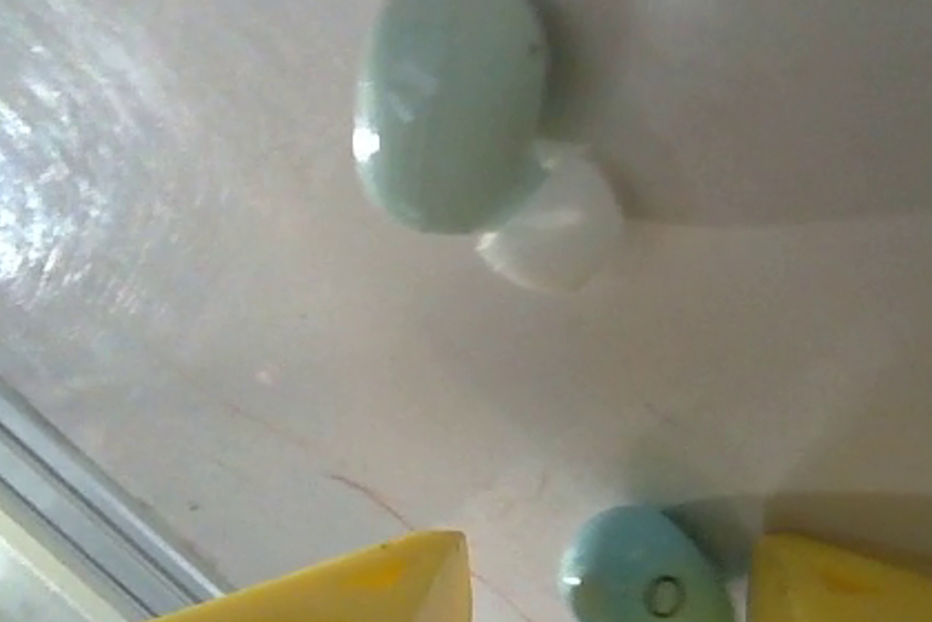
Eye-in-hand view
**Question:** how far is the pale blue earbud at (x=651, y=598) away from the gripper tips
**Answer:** 0.007 m

